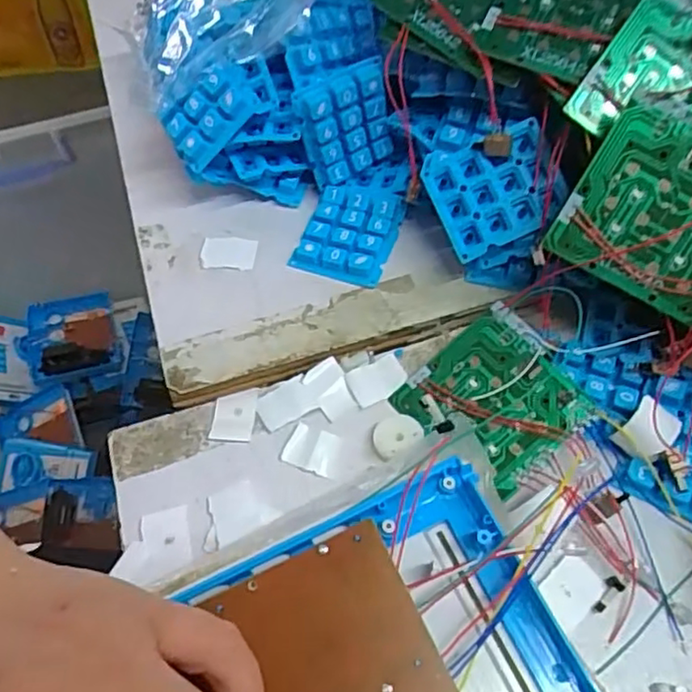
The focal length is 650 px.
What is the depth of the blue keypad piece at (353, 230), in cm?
34.9
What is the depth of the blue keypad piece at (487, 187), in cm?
31.4
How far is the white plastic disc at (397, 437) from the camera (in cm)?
30.3
